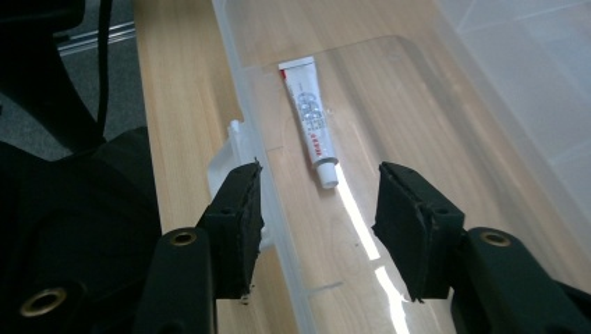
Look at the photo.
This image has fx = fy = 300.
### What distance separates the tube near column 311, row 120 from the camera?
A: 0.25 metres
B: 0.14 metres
A

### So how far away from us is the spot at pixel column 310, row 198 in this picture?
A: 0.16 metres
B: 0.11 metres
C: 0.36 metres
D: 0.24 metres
D

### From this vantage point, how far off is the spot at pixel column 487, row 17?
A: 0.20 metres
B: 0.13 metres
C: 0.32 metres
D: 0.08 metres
C

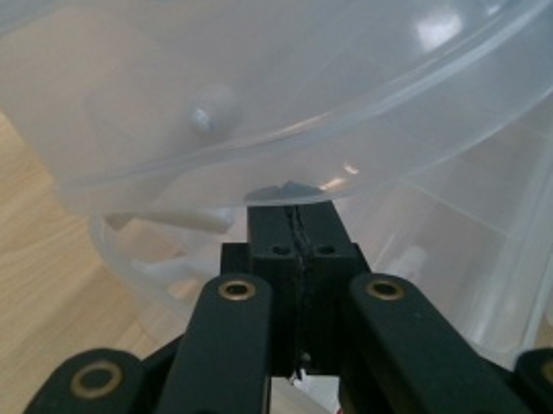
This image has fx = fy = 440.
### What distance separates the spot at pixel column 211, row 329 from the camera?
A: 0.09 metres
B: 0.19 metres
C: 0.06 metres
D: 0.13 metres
C

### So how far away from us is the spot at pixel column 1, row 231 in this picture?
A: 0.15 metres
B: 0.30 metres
B

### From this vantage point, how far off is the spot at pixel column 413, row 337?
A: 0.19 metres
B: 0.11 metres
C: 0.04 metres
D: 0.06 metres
D

